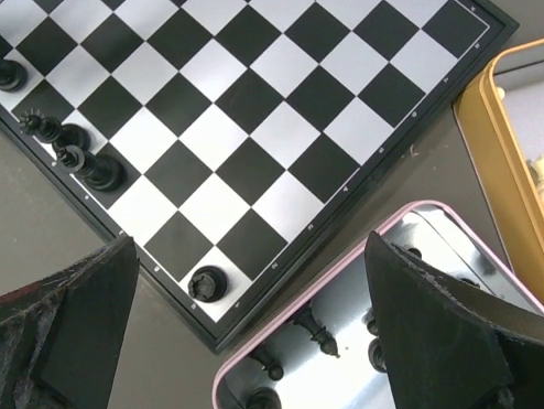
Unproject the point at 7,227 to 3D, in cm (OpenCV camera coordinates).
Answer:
(-19.8, 1.7, 31.7)

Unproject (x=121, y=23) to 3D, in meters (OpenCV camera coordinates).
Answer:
(-0.112, -0.135, 0.313)

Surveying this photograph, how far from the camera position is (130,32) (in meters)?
0.31

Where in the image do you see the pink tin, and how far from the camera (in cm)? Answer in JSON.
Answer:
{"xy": [450, 250], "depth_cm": 30.7}

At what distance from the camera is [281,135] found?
301 mm

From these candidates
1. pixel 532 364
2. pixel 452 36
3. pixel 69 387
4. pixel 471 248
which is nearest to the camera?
pixel 532 364

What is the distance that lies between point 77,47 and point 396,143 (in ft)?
0.80

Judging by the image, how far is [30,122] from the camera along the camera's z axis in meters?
0.25

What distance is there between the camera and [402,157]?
319mm

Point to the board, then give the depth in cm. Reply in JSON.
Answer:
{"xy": [241, 85], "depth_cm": 30.6}

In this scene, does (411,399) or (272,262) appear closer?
(411,399)

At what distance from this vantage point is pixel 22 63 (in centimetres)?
31.1

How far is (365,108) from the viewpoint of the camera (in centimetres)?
30.3

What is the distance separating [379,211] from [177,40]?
0.634ft

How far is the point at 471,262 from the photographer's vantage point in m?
0.30

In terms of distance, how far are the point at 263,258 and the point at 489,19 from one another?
0.782 ft

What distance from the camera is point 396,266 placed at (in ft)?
0.39

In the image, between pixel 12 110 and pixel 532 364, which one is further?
pixel 12 110

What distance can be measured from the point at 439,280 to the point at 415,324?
0.48 inches
